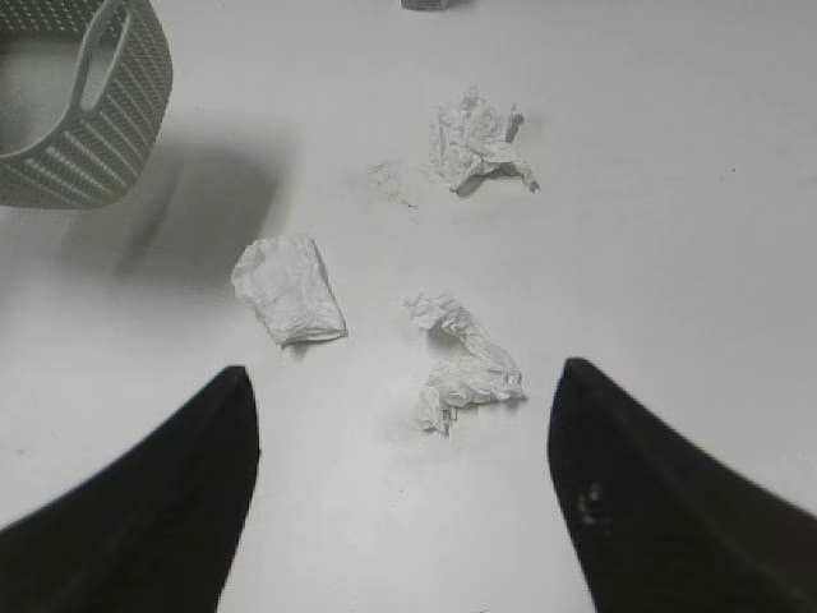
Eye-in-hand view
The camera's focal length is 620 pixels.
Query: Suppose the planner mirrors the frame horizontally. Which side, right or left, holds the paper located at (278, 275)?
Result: right
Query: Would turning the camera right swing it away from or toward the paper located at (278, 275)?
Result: away from
